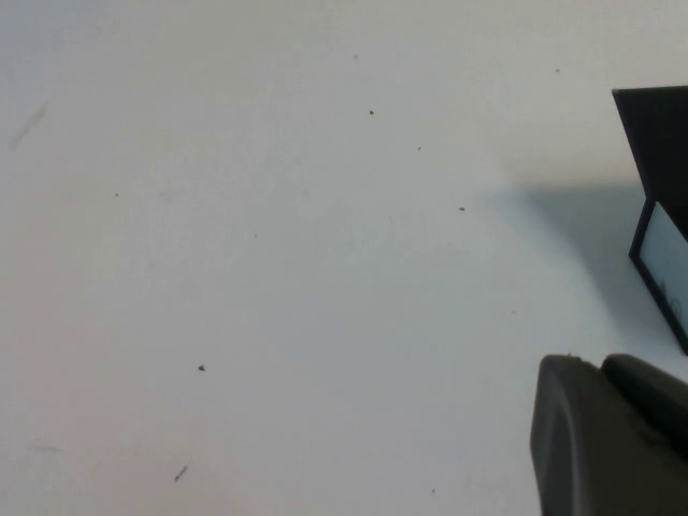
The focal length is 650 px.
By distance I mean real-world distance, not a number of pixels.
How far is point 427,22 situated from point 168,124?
0.749 ft

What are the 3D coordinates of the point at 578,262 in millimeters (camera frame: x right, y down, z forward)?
(117, -2, 319)

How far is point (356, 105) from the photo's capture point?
44.1 centimetres

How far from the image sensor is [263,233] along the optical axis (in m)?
0.356

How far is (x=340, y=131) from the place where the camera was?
0.421 meters

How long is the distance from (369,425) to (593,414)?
7.19 inches

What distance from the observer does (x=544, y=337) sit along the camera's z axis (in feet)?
0.939

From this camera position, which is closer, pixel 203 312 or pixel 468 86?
pixel 203 312

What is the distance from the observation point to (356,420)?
26.7cm

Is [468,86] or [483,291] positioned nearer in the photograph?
[483,291]

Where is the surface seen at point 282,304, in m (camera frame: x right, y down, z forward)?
(-0.028, 0.019, 0.318)

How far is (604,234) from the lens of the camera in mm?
331

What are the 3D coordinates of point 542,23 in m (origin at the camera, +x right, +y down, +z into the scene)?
(0.156, -0.189, 0.506)

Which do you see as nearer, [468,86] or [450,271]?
[450,271]

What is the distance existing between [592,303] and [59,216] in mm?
291

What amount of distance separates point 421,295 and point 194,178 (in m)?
0.166

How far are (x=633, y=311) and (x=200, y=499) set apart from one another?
0.202m

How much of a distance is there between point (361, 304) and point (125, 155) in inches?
7.84

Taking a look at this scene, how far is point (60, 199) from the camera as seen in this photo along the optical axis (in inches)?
15.18

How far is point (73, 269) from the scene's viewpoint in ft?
1.136

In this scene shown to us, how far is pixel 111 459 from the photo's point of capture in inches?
10.46
